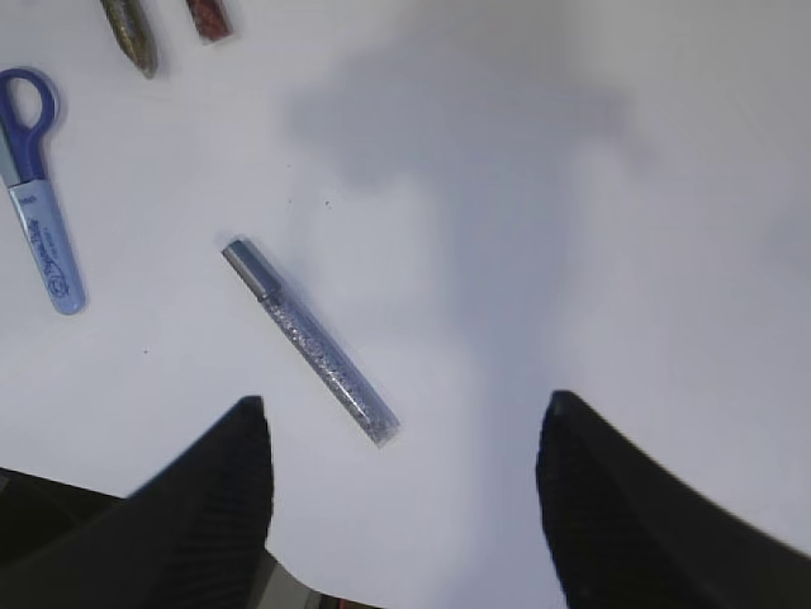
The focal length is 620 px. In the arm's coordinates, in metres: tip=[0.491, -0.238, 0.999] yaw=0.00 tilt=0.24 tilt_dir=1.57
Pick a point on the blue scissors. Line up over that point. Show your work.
Blue scissors: at (23, 176)
Spot straight below the gripper: (394, 257)
Offset right in the image ≈ -0.183 m
Offset up in the image ≈ 0.041 m
Image right, in the arm's axes = (cos(yaw), sin(yaw)) = (cos(0.00), sin(0.00)) = (1.000, 0.000)
Image up, in the arm's axes = (-sin(yaw), cos(yaw)) = (0.000, 1.000)
Move = offset right × image right + offset up × image up = -0.183 × (1.000, 0.000) + 0.041 × (0.000, 1.000) = (-0.183, 0.041) m
New position = tip + move = (0.491, -0.238) + (-0.183, 0.041) = (0.308, -0.197) m
Distance to move = √((-0.183)² + 0.041²) = 0.188 m
Lined up before the move (within 0.02 m)? 0.188 ≥ 0.02, so no
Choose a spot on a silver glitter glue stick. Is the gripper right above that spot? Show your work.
Silver glitter glue stick: at (294, 320)
Spot straight below the gripper: (394, 257)
Offset right in the image ≈ -0.051 m
Offset up in the image ≈ -0.030 m
Image right, in the arm's axes = (cos(yaw), sin(yaw)) = (cos(0.00), sin(0.00)) = (1.000, 0.000)
Image up, in the arm's axes = (-sin(yaw), cos(yaw)) = (0.000, 1.000)
Move = offset right × image right + offset up × image up = -0.051 × (1.000, 0.000) + (-0.030) × (0.000, 1.000) = (-0.051, -0.030) m
New position = tip + move = (0.491, -0.238) + (-0.051, -0.030) = (0.440, -0.268) m
Distance to move = √((-0.051)² + (-0.030)²) = 0.059 m
Lined up (within 0.02 m)? 0.059 ≥ 0.02, so no
